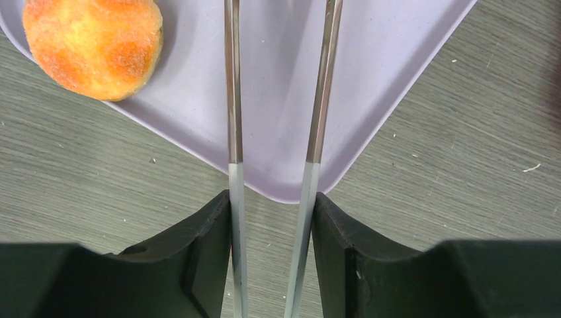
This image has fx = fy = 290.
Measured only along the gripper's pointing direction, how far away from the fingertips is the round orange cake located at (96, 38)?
around 4.8cm
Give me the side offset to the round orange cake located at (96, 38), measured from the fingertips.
left 8.1cm
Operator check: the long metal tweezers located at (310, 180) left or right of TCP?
right
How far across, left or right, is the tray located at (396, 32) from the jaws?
right 7.5cm
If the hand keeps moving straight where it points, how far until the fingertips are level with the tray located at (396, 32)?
around 8.7cm
